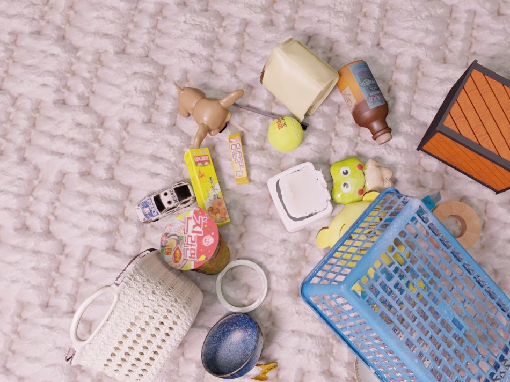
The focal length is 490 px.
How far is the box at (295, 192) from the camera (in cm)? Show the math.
Edge pixels: (288, 168), (313, 222)
Real span ≈ 10.6 cm
Span in pixels = sqrt((313 - 288)^2 + (222 - 168)^2) = 60 px
Depth = focal length * real span / span in pixels = 490 * 10.6 / 60 = 86.6 cm
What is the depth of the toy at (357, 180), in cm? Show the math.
Edge pixels: (330, 174), (392, 174)
Real span ≈ 11.4 cm
Span in pixels = 392 - 330 = 62 px
Depth = focal length * real span / span in pixels = 490 * 11.4 / 62 = 90.1 cm
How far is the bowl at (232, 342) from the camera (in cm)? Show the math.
Edge pixels: (233, 313), (233, 378)
Real span ≈ 11.3 cm
Span in pixels = 378 - 313 = 65 px
Depth = focal length * real span / span in pixels = 490 * 11.3 / 65 = 85.2 cm
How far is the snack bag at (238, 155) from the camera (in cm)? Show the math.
Edge pixels: (233, 134), (242, 184)
Real span ≈ 9.6 cm
Span in pixels = sqrt((242 - 233)^2 + (184 - 134)^2) = 51 px
Depth = focal length * real span / span in pixels = 490 * 9.6 / 51 = 92.2 cm
